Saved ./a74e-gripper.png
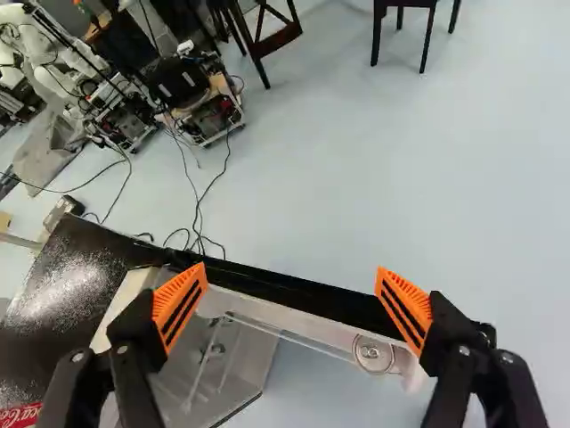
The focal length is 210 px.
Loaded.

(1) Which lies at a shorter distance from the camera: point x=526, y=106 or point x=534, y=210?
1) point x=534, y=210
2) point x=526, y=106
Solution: 1)
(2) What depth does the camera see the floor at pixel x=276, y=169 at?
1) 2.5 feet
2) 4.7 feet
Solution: 2)
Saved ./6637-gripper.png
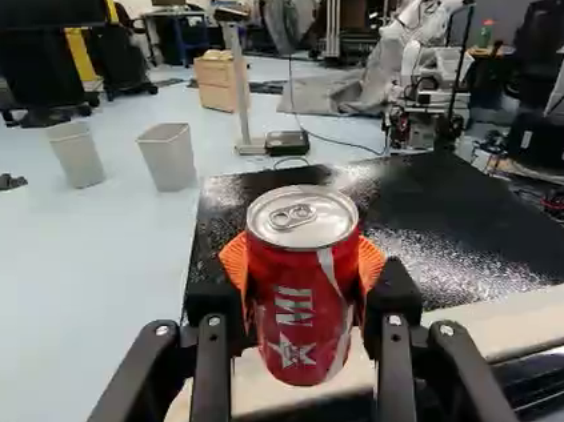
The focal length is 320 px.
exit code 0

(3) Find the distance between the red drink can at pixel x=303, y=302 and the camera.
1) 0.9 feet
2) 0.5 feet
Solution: 2)
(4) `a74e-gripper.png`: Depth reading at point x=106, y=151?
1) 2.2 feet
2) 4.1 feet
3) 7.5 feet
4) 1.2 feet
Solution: 3)
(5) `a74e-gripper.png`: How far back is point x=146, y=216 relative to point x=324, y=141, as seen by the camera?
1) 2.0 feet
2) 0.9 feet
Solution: 2)
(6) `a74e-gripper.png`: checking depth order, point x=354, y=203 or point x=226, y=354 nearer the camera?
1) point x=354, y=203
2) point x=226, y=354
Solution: 2)
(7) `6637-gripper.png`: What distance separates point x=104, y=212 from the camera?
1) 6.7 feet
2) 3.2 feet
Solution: 1)
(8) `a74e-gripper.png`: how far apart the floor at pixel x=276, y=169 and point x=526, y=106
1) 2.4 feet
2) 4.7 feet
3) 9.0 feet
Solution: 2)
